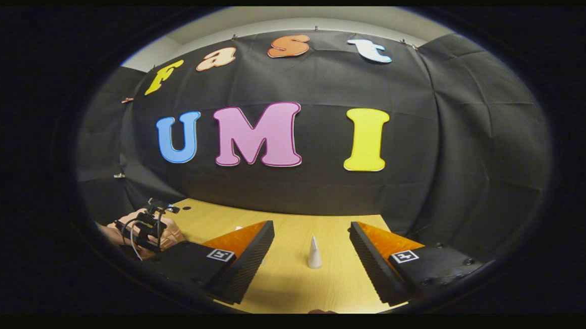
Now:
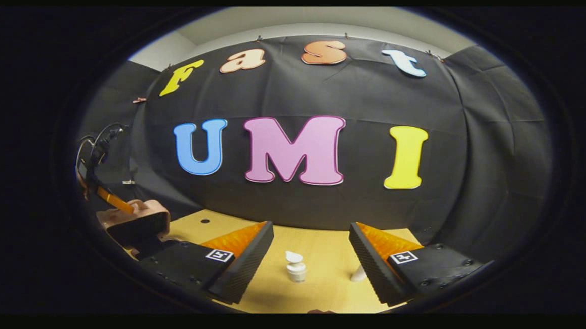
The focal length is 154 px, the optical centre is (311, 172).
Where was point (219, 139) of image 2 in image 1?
[194, 129]
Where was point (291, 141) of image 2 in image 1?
[253, 126]
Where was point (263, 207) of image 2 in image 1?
[234, 191]
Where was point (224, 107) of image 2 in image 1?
[197, 101]
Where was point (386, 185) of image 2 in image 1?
[346, 167]
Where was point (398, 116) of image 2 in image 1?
[357, 100]
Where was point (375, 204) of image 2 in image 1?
[339, 187]
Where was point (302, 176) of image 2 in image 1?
[263, 158]
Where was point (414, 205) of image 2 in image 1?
[381, 189]
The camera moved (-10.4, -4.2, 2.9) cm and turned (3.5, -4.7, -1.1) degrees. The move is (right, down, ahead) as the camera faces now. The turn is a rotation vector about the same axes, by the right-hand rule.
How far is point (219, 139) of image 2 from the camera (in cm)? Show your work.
Match in image 1: (194, 129)
Lens distortion: too large to triangulate
Depth ≈ 54.0 cm
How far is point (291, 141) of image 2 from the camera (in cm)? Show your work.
Match in image 1: (253, 126)
Lens distortion: too large to triangulate
Depth ≈ 52.2 cm
